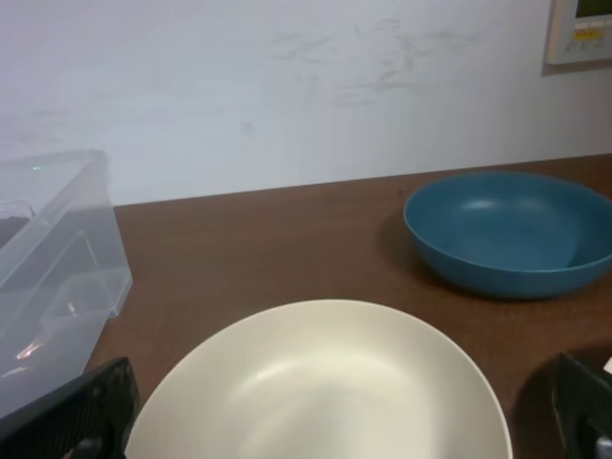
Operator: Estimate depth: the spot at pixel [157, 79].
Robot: Looks like 22.1 inches.
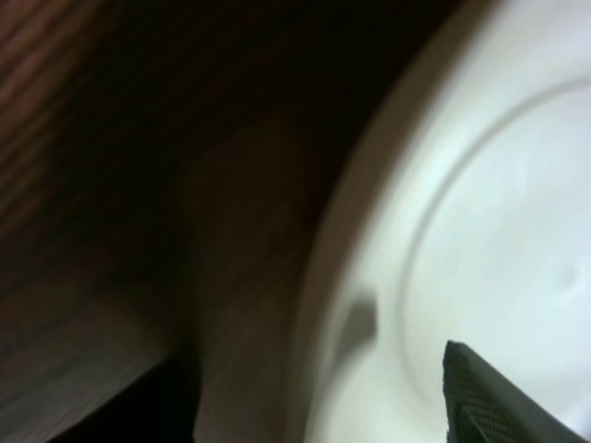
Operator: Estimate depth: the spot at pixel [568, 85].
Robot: Looks like 4.0 inches.
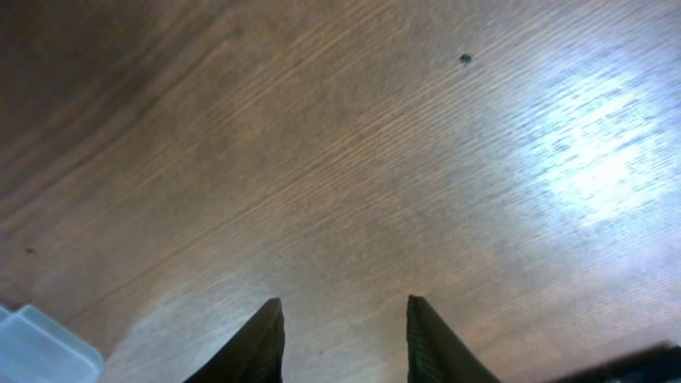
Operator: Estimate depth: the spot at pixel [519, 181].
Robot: Looks like 7.2 inches.
